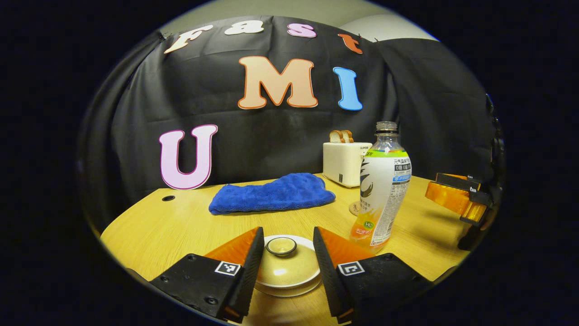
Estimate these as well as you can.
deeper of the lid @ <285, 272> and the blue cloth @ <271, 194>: The blue cloth.
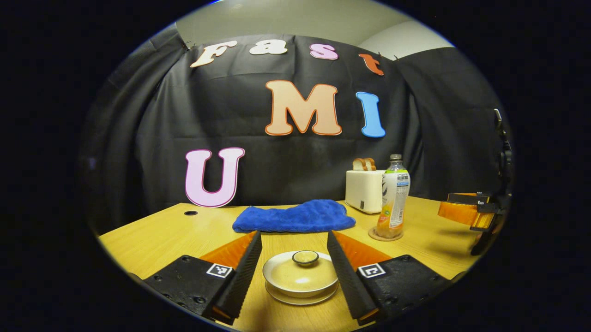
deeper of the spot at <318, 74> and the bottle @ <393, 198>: The spot at <318, 74>.
